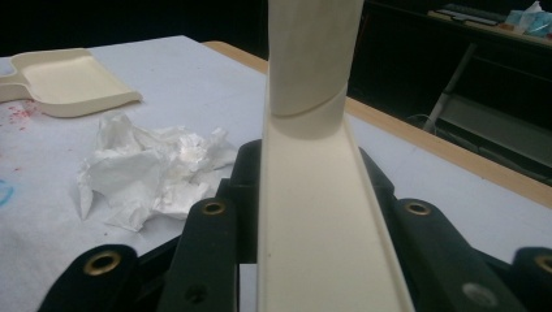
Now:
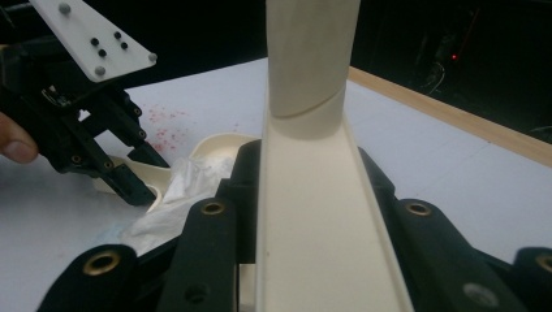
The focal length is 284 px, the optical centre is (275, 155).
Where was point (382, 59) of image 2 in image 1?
hidden
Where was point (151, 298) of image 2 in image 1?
on the gripper
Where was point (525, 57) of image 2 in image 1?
[401, 58]
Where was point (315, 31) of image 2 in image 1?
moved
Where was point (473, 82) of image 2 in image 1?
[366, 77]
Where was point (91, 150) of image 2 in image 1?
moved
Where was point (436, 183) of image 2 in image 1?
hidden
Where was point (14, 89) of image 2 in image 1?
out of view
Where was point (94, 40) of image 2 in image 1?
moved
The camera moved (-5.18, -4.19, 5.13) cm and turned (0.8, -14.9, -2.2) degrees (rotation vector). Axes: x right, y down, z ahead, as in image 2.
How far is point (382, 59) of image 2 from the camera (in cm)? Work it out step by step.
Match in image 1: hidden, so can't triangulate
Depth by eye ≈ 143.7 cm
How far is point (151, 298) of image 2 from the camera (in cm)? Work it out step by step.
Match in image 1: it moves with the camera, so can't triangulate
Depth by eye ≈ 6.2 cm
